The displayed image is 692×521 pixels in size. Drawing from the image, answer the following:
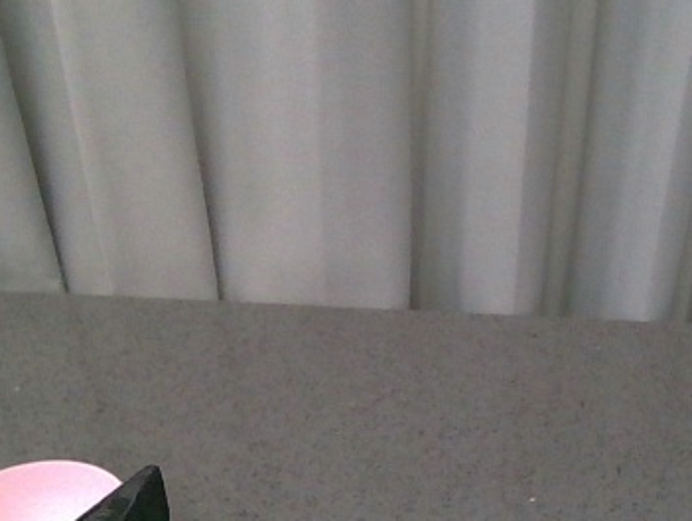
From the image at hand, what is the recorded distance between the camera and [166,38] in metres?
0.622

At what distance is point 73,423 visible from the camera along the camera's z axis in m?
0.582

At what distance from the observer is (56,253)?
2.469 ft

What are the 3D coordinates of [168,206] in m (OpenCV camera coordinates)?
(-0.150, -0.045, 0.688)

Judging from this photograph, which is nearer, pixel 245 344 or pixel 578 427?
pixel 578 427

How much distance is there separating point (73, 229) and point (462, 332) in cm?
36.1

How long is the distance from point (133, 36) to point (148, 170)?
10.9 centimetres

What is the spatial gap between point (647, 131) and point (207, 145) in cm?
36.4

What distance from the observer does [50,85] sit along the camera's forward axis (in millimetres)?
663

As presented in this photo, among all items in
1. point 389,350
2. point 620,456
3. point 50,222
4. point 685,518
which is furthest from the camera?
point 50,222

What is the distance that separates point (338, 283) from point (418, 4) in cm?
24.8

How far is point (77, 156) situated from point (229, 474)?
0.316 meters

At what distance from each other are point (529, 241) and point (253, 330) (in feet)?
0.828

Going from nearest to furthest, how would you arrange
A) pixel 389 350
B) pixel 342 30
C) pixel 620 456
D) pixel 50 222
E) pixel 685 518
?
pixel 685 518 → pixel 620 456 → pixel 342 30 → pixel 389 350 → pixel 50 222

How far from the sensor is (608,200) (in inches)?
26.64

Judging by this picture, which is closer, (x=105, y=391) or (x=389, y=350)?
(x=105, y=391)

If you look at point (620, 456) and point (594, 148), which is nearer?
point (620, 456)

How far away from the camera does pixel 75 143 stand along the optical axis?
67.9 cm

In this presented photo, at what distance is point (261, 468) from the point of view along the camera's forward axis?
52.9cm

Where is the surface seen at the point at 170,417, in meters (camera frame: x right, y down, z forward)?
(-0.128, 0.116, 0.583)

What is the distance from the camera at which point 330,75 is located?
613mm

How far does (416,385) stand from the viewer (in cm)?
60.7

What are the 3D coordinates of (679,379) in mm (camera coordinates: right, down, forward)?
(266, 95, 602)
